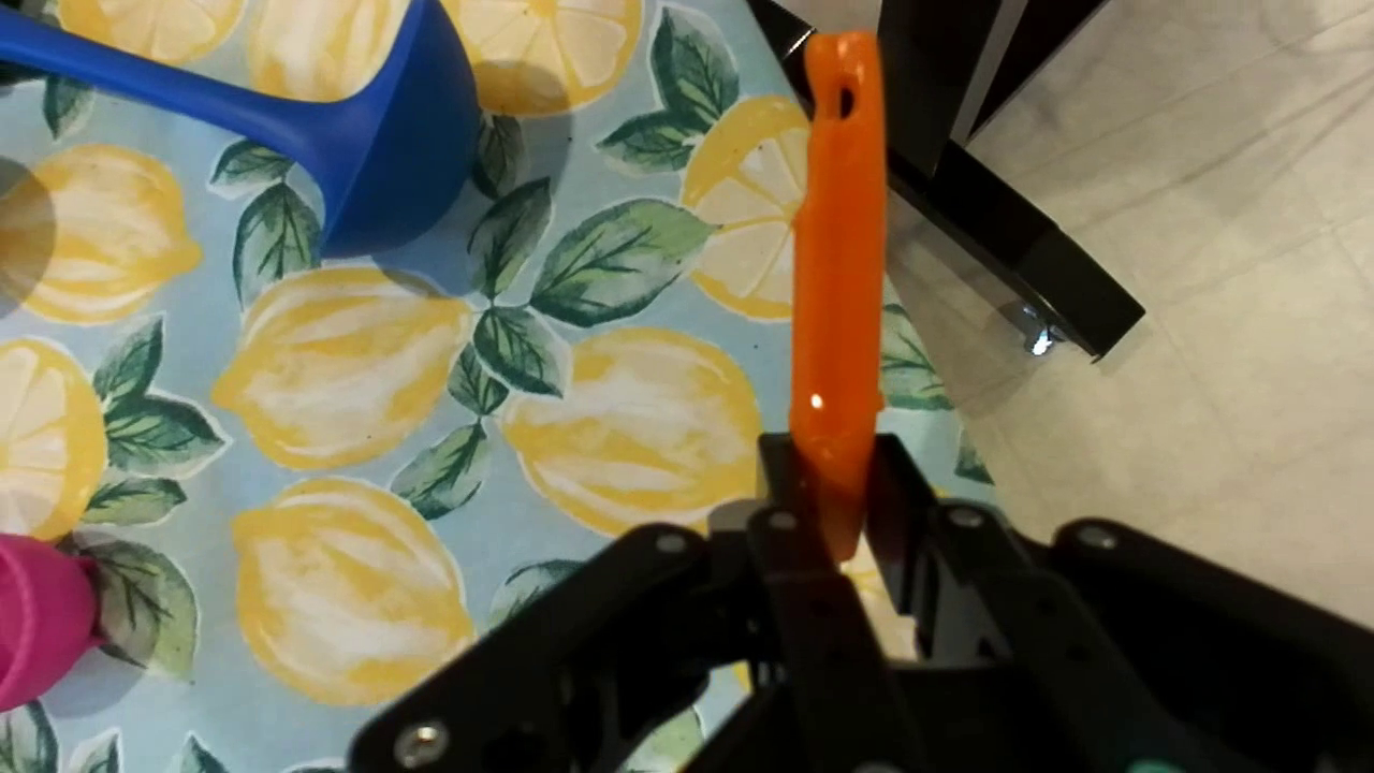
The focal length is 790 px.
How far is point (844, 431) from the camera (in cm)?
15.4
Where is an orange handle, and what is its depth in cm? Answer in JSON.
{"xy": [842, 216], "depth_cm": 14.7}
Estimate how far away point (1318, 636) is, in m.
0.10
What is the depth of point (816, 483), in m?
0.16
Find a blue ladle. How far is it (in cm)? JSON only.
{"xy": [383, 146], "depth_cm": 21.0}
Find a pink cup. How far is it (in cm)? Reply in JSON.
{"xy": [45, 578], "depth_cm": 23.8}
